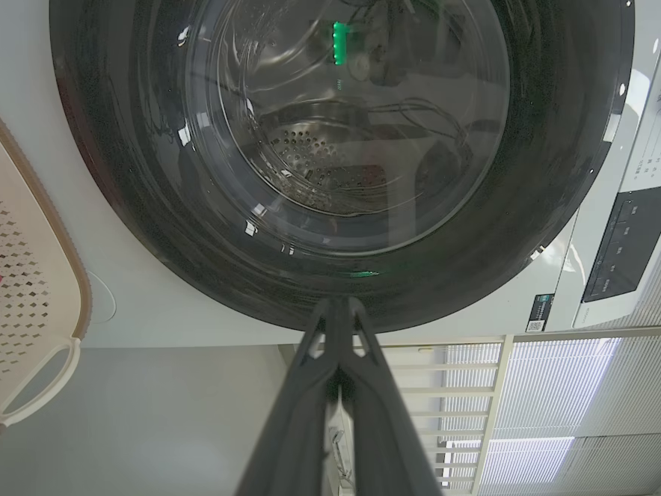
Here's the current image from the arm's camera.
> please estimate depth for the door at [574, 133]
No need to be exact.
The depth is 0.30 m.
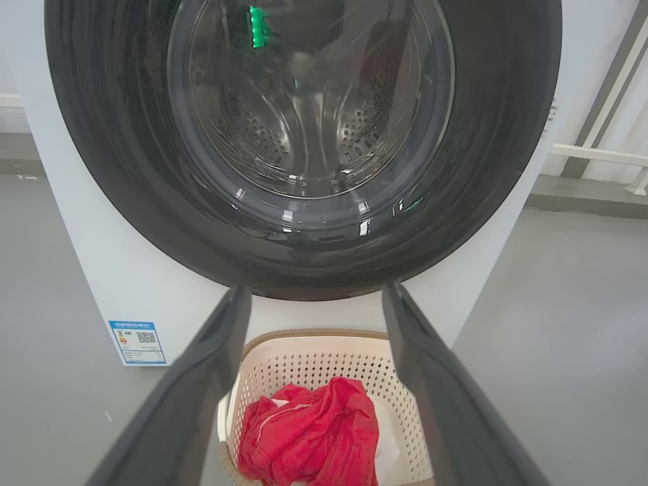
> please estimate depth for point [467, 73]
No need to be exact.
The depth is 0.35 m.
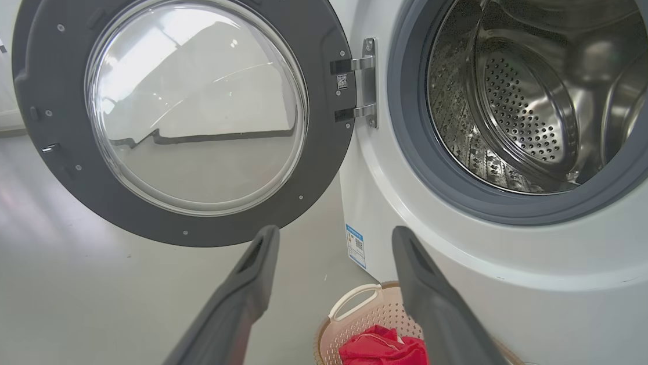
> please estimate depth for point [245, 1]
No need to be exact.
The depth is 0.39 m.
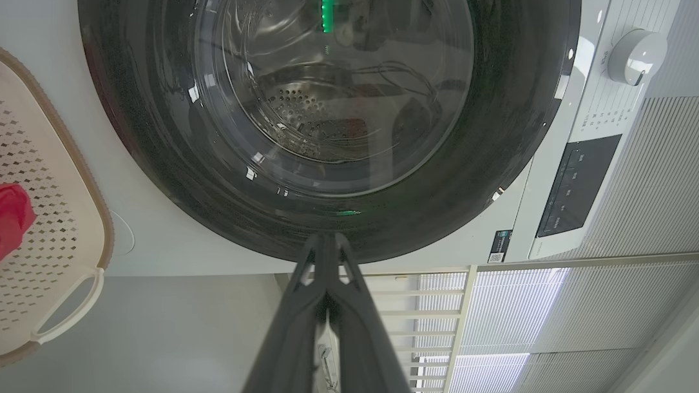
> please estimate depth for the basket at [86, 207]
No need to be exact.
The depth is 0.41 m.
